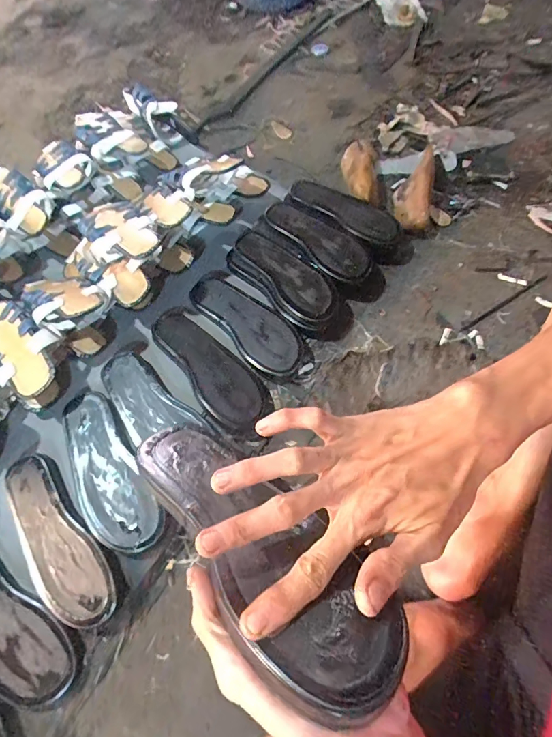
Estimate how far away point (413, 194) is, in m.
0.853
